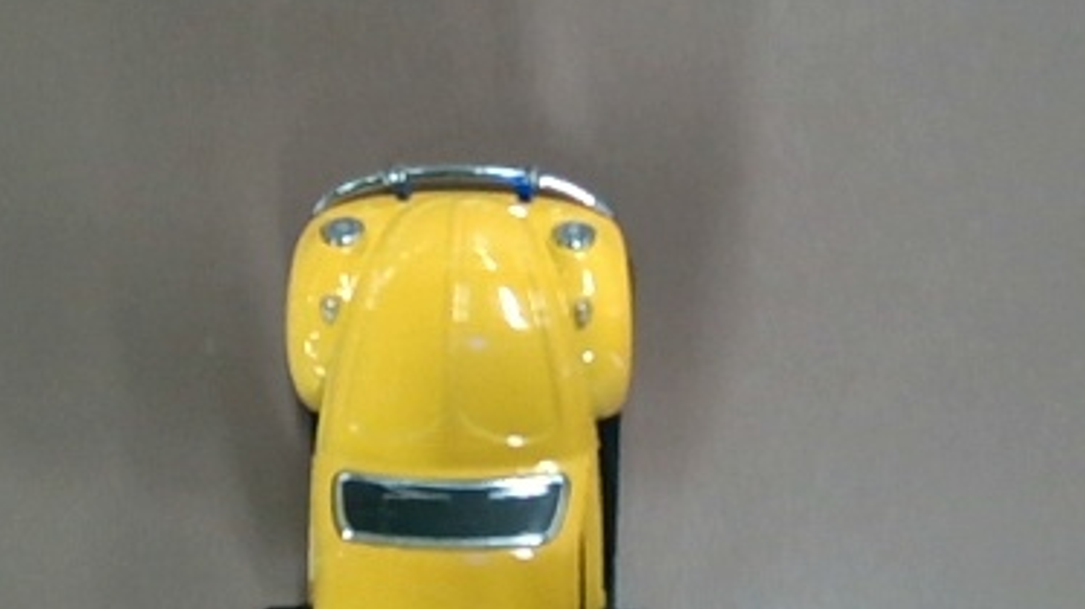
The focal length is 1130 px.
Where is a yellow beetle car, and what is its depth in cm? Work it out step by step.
Location: (459, 294)
Edges: (311, 533), (613, 533)
Size in the image = 613 - 311 = 302 px
Actual size ≈ 4.0 cm
Distance from the camera = focal length · actual size / size in the image = 1130 · 4.0 / 302 = 15.0 cm
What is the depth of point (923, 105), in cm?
16.2
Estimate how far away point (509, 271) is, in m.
0.142
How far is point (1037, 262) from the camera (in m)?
0.166
